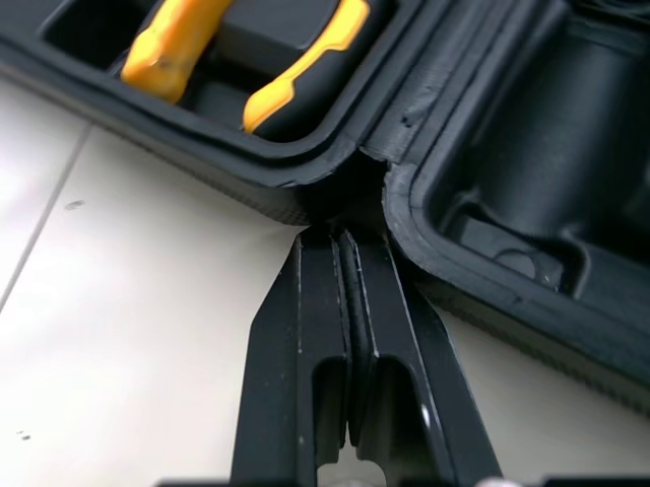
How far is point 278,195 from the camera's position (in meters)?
0.076

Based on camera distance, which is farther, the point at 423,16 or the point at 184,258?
the point at 184,258

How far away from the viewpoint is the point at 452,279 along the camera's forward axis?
6.4cm

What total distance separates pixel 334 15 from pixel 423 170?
0.046 m

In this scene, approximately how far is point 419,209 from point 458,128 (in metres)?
0.019

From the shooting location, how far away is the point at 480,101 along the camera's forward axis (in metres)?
0.077

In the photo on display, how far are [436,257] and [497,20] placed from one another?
55 mm

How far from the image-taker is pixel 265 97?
0.273 feet

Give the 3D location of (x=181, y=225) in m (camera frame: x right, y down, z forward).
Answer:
(-0.041, -0.004, 0.116)

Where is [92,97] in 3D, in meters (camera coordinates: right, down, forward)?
(-0.052, -0.032, 0.090)

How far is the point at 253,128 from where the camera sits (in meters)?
0.083

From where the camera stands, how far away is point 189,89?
112 millimetres

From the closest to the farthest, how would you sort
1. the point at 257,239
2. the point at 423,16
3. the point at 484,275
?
the point at 484,275 → the point at 423,16 → the point at 257,239

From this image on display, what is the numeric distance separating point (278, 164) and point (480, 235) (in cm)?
4.8

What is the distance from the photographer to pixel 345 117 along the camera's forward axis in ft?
0.246

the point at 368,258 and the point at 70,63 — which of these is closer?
the point at 368,258

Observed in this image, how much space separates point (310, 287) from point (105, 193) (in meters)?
0.099

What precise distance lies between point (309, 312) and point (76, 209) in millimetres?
109

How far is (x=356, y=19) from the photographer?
0.088 m

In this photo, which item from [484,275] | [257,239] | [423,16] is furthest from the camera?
[257,239]

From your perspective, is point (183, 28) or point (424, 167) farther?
point (183, 28)

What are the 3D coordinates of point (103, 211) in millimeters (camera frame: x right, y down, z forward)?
(-71, -9, 128)

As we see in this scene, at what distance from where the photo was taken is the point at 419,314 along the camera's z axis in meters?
0.063
